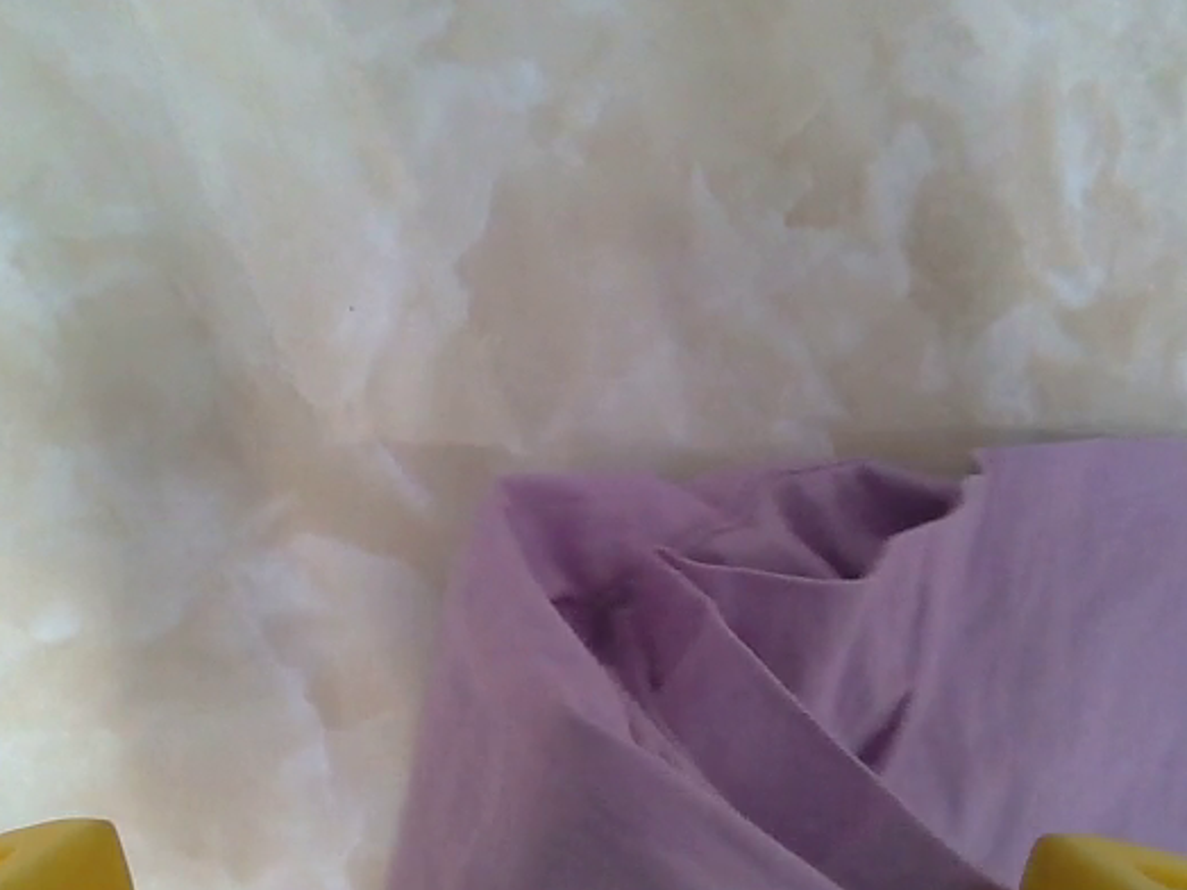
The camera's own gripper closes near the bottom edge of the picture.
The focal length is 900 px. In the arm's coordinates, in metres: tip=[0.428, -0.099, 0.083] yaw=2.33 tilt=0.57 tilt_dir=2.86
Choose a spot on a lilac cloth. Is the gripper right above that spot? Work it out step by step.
Lilac cloth: at (949, 698)
Going straight down, the gripper lands at: (382, 682)
Error right in the image ~ 0.137 m
Error up in the image ~ -0.024 m
Image right, in the arm's axes = (cos(yaw), sin(yaw)) = (cos(2.33), sin(2.33)) = (-0.688, 0.725)
Image up, in the arm's axes = (-sin(yaw), cos(yaw)) = (-0.725, -0.688)
Move = error right * image right + error up * image up = 0.137 * (-0.688, 0.725) + (-0.024) * (-0.725, -0.688) = (-0.077, 0.116) m
New position = tip + move = (0.428, -0.099) + (-0.077, 0.116) = (0.351, 0.017) m
Length of the move = sqrt((-0.077)**2 + 0.116**2) = 0.139 m
Lined up (within 0.02 m)? 0.139 >= 0.02, so no
